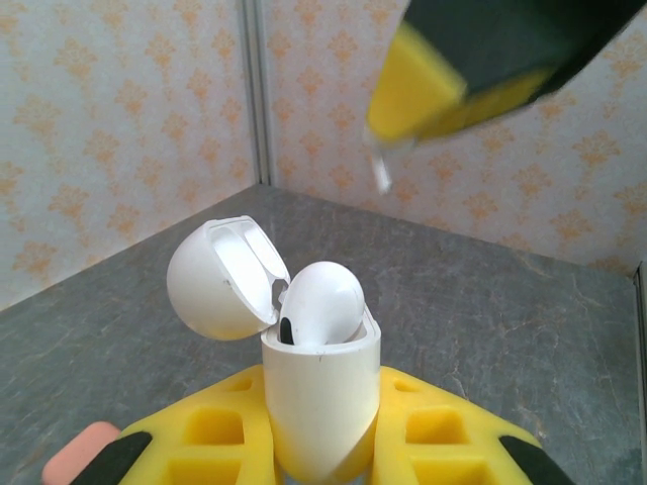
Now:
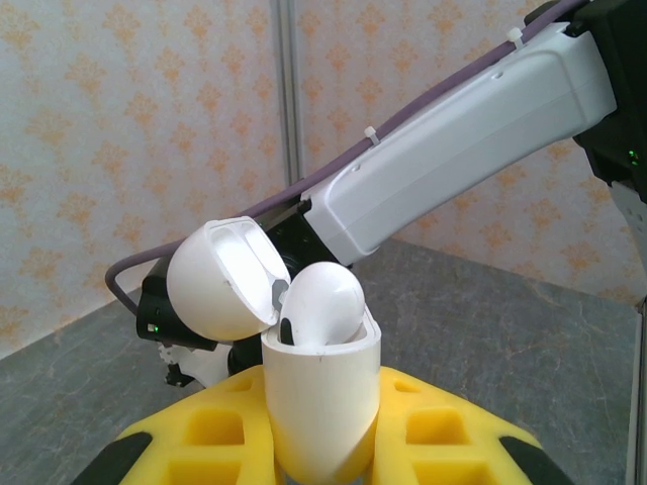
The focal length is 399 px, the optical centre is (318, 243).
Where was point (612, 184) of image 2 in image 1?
moved
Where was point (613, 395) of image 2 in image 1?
[617, 373]
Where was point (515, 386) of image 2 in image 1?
[511, 367]
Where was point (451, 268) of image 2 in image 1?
[434, 241]
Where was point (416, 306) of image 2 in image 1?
[398, 283]
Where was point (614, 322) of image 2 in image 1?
[610, 294]
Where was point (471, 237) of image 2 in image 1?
[454, 209]
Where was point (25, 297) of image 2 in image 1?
out of view
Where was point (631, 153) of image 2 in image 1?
moved
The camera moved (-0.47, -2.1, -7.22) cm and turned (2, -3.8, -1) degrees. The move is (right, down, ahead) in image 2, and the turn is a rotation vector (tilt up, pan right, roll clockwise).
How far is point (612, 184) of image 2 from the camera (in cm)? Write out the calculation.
Same point in image 1: it moved, so can't triangulate
Depth: about 27.5 cm
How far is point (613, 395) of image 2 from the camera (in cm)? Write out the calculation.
Same point in image 1: (617, 373)
Lens distortion: small
Corrected for the turn = (617, 373) rotated by (-2, 3.8, 1) degrees = (662, 402)
Disparity in x = 662 - 613 = 49 px
Pixels from centre = 662 - 318 = 344 px
Depth = (focal length * move right - pixels from centre * move ahead) / disparity = (399 * (-0.47) - 344 * (-7.22)) / 49 = (-187.53 - (-2483.68)) / 49 = 2296.15 / 49 = 46.9 cm
